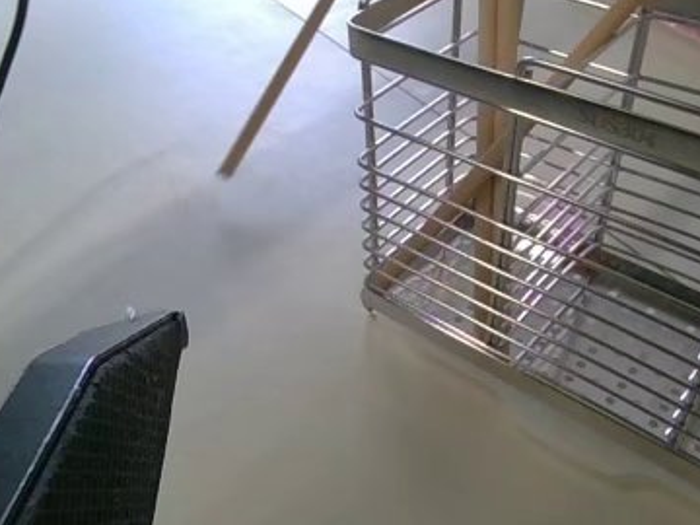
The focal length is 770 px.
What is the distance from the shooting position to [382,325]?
0.35 m

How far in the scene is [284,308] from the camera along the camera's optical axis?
1.178 feet

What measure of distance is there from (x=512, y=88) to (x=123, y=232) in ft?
0.85

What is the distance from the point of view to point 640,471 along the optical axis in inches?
11.08

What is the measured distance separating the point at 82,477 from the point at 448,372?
0.876ft

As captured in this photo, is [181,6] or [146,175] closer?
[146,175]

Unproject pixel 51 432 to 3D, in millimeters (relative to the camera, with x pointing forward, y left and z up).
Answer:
(67, 26, -15)

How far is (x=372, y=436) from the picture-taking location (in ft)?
0.99

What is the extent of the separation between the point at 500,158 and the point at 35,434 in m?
0.26

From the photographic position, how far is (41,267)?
15.20 inches

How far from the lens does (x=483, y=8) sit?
0.962 ft

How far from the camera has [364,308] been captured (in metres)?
0.36

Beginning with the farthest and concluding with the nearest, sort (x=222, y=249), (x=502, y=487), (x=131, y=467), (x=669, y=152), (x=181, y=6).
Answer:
1. (x=181, y=6)
2. (x=222, y=249)
3. (x=502, y=487)
4. (x=669, y=152)
5. (x=131, y=467)

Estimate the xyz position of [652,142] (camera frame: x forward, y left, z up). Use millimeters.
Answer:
(187, -73, 29)

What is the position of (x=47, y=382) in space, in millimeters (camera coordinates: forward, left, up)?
(74, 30, -12)

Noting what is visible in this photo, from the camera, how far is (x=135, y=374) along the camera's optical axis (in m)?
0.08

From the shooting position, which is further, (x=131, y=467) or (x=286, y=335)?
(x=286, y=335)

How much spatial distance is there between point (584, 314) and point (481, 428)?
0.253ft

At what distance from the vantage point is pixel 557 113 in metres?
0.20

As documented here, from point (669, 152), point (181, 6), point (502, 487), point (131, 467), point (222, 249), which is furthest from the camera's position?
point (181, 6)

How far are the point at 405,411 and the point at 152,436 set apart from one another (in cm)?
23.1

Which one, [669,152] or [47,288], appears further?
[47,288]

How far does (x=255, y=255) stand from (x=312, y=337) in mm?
64
